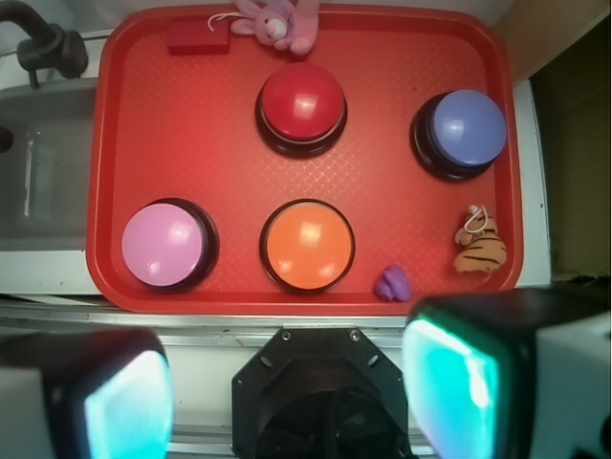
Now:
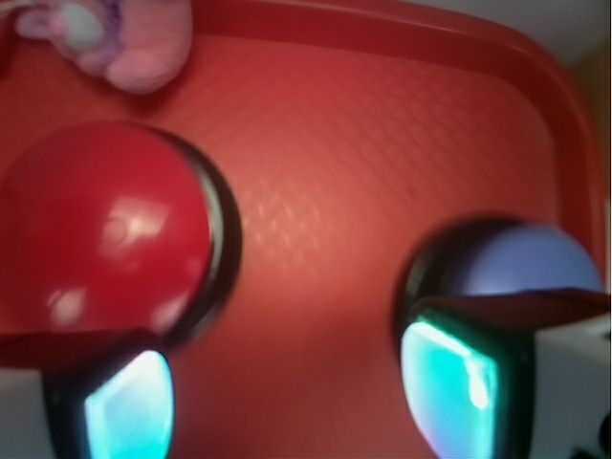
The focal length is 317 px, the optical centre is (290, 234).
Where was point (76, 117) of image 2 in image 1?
[268, 68]
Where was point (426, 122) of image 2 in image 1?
[419, 59]
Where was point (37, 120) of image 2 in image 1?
[250, 70]
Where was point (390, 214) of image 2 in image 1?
[406, 99]
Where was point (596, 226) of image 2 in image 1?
[507, 98]
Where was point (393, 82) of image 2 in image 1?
[402, 43]
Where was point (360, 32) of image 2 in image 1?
[385, 22]
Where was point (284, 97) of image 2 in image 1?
[355, 53]
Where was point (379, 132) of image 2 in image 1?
[398, 65]
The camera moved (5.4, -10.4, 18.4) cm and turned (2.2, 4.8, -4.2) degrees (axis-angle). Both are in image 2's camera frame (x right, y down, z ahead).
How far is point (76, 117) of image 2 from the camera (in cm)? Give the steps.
In image 1: (268, 68)
Lens distortion: too large to triangulate
Estimated depth ~ 12.7 cm
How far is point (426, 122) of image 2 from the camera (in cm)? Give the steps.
In image 1: (419, 59)
Lens distortion: too large to triangulate
Estimated depth ~ 14.4 cm
